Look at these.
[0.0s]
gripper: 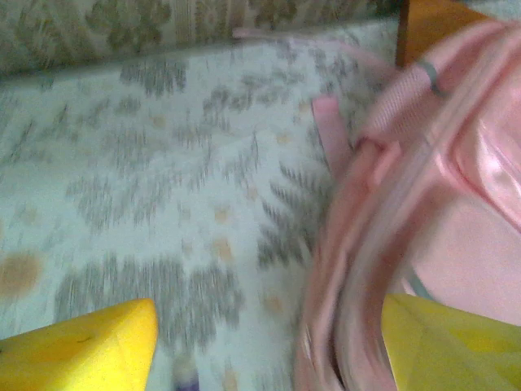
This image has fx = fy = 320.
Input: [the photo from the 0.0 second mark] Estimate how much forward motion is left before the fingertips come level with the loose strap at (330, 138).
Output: 0.221 metres
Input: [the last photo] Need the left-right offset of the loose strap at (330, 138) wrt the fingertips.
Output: 0.060 metres right
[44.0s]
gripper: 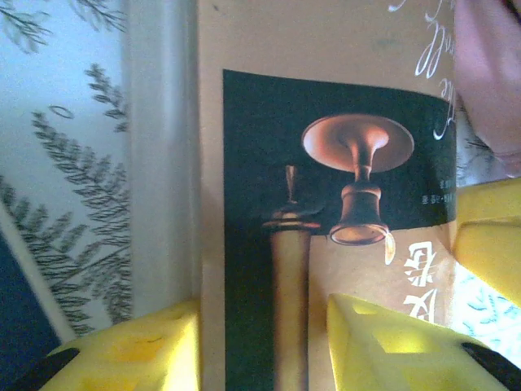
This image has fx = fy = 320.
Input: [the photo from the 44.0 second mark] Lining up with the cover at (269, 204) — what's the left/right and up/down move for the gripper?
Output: 0.000 metres left, 0.032 metres up
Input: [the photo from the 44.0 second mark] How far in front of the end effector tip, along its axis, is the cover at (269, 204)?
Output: 0.009 metres
